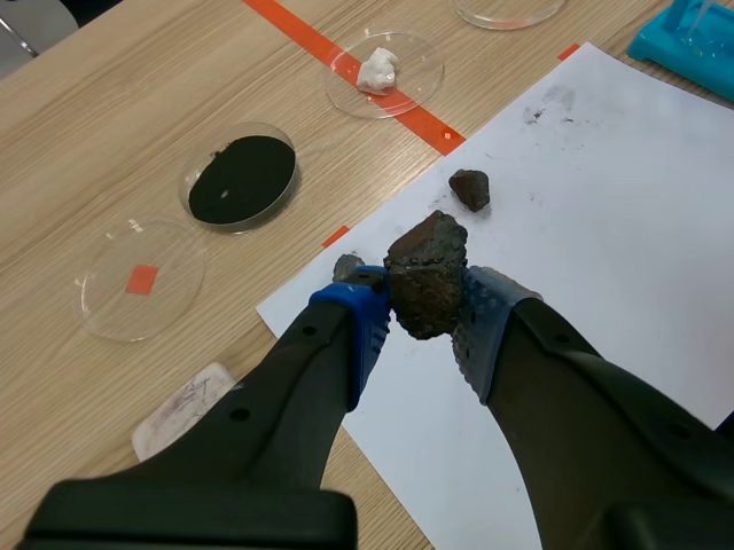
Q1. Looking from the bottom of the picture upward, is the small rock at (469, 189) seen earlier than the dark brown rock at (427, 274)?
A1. No.

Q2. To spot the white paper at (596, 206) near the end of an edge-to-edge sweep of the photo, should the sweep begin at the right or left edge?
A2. Left.

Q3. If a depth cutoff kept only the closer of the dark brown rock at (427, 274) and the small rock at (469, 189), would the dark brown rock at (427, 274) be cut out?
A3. No.

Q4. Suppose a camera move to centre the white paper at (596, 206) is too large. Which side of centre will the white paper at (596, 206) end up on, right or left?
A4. Left.

